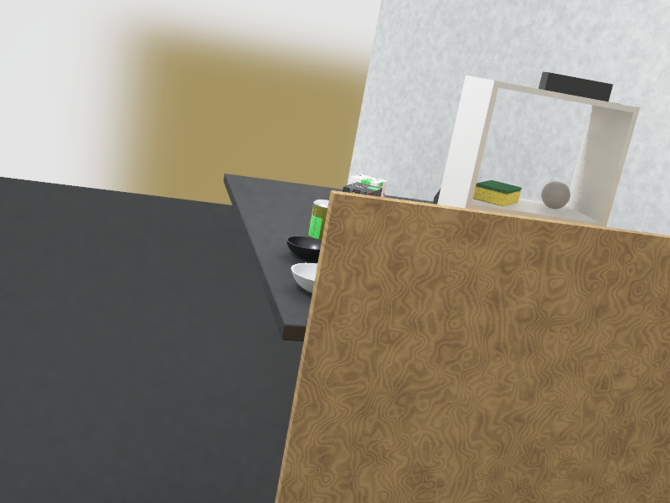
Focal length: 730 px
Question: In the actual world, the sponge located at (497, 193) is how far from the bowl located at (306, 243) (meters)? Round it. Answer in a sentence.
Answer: It comes to 0.5 m.

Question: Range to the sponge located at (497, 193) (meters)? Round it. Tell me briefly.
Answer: Close to 1.4 m.

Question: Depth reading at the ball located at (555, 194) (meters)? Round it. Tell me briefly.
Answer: 1.4 m.

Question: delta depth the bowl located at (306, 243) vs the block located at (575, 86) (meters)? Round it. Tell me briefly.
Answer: Roughly 0.3 m.

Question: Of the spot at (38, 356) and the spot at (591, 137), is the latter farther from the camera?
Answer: nope

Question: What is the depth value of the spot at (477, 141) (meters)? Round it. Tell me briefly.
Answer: 1.3 m from the camera.

